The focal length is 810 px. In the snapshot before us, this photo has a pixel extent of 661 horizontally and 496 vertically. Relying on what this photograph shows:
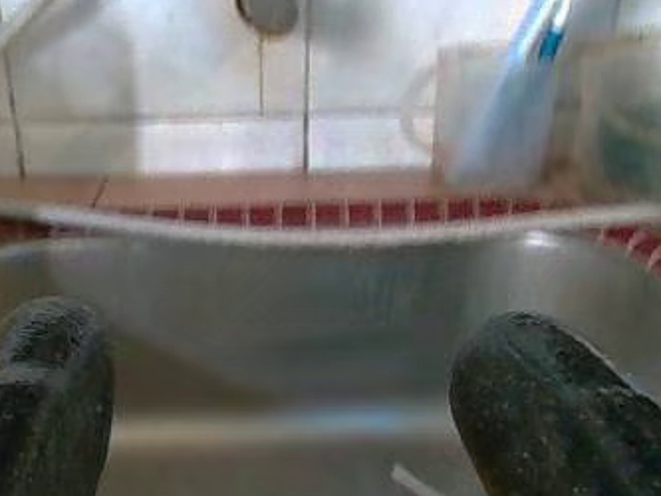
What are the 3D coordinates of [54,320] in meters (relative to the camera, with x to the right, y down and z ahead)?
(-0.033, 0.009, 0.092)

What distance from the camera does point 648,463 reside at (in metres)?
0.07

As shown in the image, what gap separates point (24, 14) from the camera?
0.47 m

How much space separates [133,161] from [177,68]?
0.222 ft

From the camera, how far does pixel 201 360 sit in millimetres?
487

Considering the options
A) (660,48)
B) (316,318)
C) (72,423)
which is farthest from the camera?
(316,318)

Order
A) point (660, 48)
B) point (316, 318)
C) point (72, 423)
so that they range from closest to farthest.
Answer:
point (72, 423) < point (660, 48) < point (316, 318)

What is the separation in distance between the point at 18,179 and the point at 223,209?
0.488ft

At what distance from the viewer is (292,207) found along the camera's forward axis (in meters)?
0.48

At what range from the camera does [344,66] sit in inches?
20.42

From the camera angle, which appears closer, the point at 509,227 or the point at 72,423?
the point at 72,423

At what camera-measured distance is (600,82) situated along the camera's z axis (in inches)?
17.80

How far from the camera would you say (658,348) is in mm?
413

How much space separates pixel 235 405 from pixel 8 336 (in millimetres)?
423

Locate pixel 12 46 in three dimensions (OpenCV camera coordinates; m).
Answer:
(-0.198, -0.126, 0.486)

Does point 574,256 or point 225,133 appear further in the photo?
point 225,133

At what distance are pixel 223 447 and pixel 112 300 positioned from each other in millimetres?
116

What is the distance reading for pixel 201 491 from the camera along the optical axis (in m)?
0.47

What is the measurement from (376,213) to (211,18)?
158 mm

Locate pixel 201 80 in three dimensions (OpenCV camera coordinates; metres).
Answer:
(-0.083, -0.106, 0.510)

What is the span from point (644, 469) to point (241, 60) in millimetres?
464

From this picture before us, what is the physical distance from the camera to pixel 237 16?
0.50 meters

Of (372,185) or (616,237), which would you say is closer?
(616,237)
